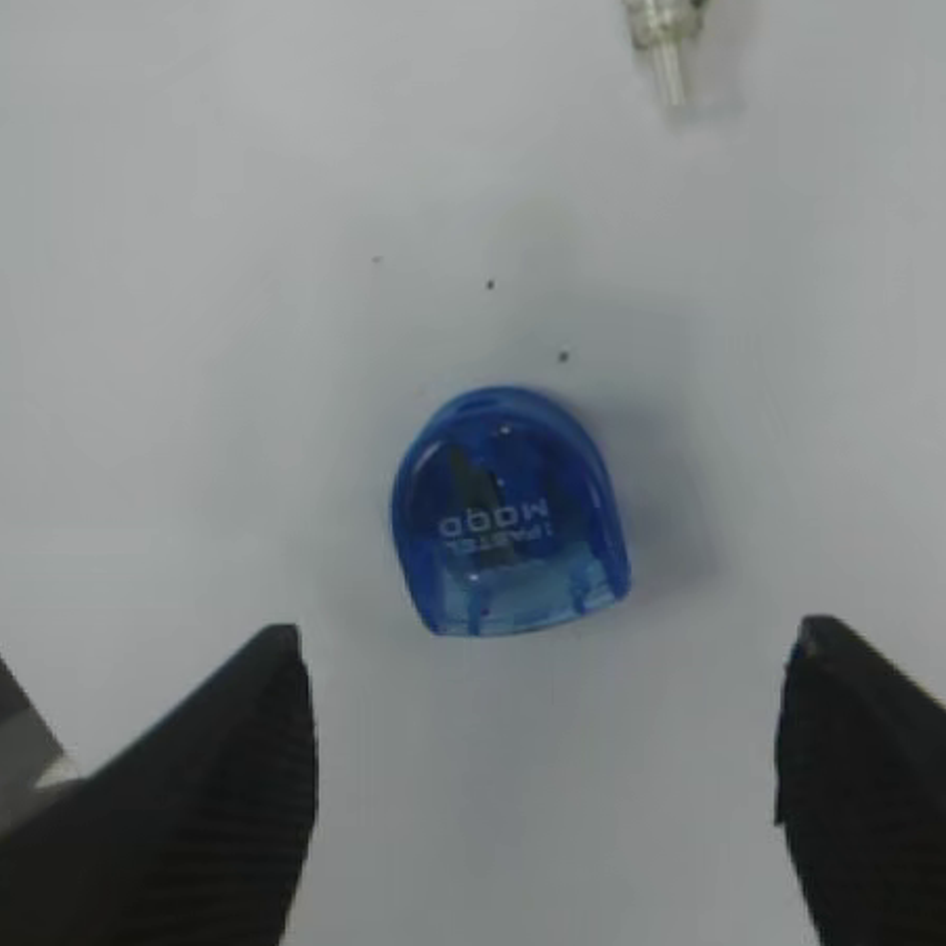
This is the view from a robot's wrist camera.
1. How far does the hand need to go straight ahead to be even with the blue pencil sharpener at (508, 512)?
4.5cm from the fingertips.
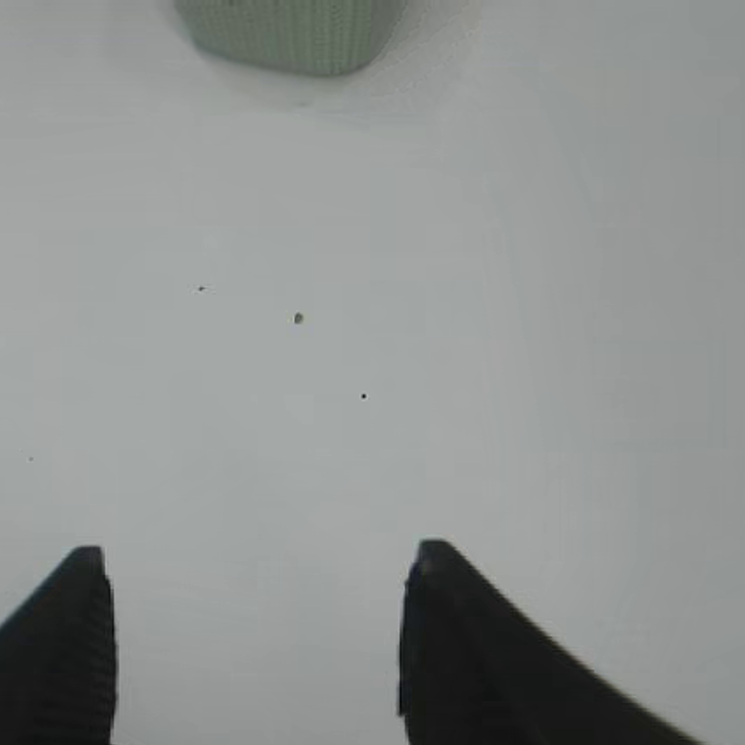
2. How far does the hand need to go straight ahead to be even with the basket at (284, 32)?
43.8cm from the fingertips.
